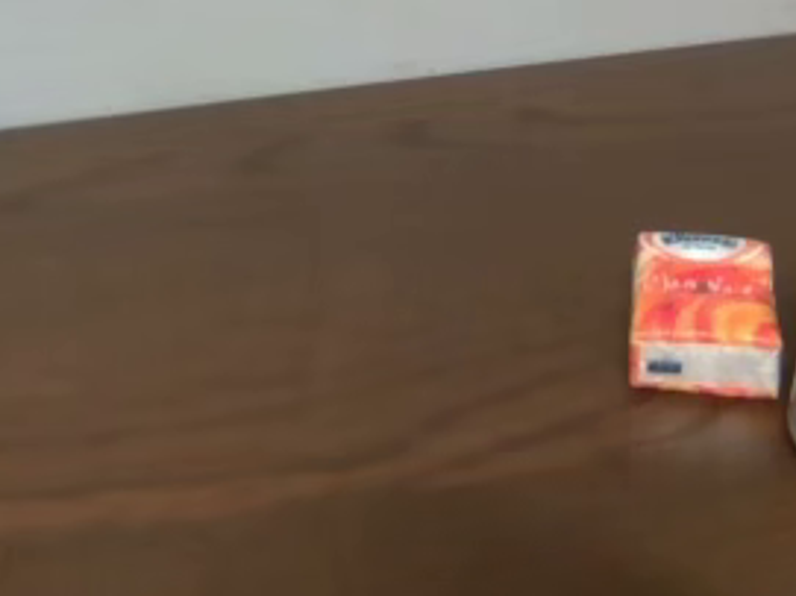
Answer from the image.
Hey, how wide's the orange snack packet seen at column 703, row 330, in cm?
5.0 cm.
